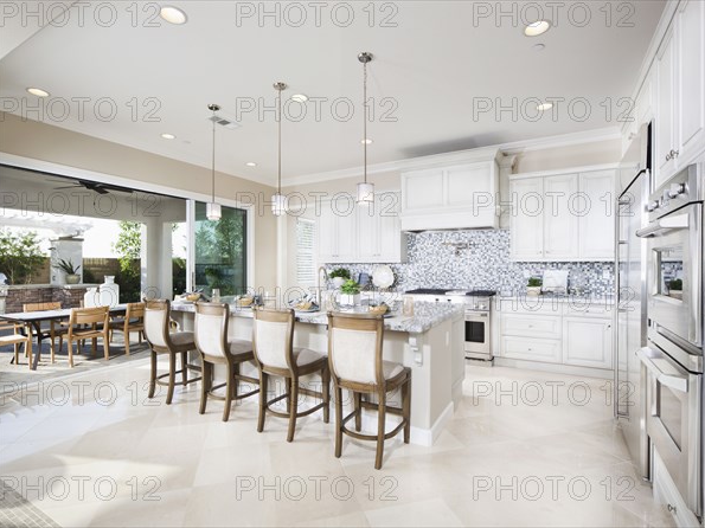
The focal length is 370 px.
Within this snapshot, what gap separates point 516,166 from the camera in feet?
15.9

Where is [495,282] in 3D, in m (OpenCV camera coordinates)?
(1.94, 0.25, 5.04)

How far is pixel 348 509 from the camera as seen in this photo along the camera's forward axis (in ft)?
6.50

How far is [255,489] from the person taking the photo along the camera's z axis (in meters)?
2.16

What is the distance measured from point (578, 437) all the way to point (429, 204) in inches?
121

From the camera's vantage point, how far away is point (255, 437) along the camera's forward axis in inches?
110

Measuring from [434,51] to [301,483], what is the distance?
3.07 m

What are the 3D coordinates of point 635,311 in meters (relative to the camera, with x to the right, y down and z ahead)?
(1.71, 0.29, 2.26)

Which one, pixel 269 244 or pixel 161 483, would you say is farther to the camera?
pixel 269 244

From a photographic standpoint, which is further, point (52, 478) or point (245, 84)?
point (245, 84)

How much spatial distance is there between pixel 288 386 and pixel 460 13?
2.95m

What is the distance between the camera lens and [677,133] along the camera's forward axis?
1.95 metres

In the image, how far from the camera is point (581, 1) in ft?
7.49

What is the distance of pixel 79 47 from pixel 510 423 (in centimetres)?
435

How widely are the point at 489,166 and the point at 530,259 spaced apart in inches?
49.3

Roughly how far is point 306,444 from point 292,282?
4296 millimetres

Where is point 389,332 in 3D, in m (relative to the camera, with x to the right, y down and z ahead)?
(0.28, 0.52, 2.82)

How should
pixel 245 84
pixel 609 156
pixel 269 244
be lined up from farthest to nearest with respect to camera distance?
pixel 269 244 → pixel 609 156 → pixel 245 84

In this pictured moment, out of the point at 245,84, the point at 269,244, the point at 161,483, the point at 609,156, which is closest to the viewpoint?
the point at 161,483

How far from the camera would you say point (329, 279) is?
6163mm

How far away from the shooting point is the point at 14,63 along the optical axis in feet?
9.53

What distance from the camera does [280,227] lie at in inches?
264

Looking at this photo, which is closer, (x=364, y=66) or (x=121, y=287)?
(x=364, y=66)
